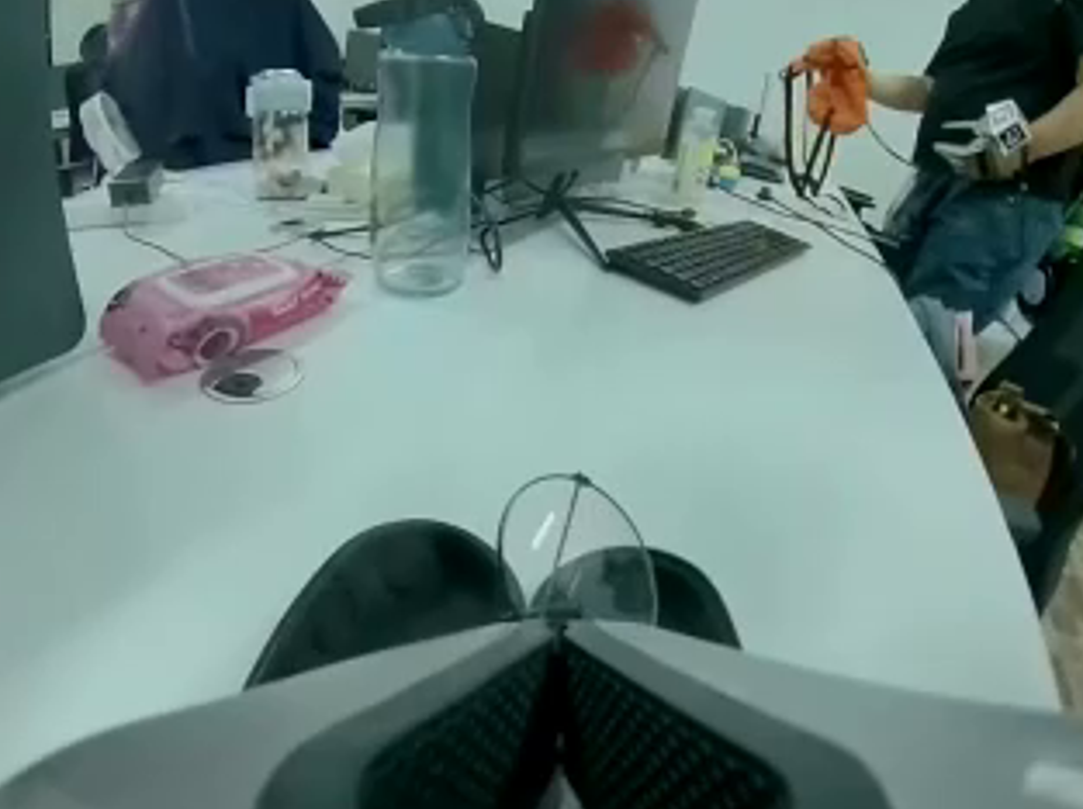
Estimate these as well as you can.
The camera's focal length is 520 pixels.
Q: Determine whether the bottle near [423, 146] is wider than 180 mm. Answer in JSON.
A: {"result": false}
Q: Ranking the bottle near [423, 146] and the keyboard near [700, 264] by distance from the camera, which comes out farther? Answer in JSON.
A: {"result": "keyboard"}
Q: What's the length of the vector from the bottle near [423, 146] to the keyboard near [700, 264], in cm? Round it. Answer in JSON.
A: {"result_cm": 35}
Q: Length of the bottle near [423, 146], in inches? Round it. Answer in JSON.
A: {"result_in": 8}
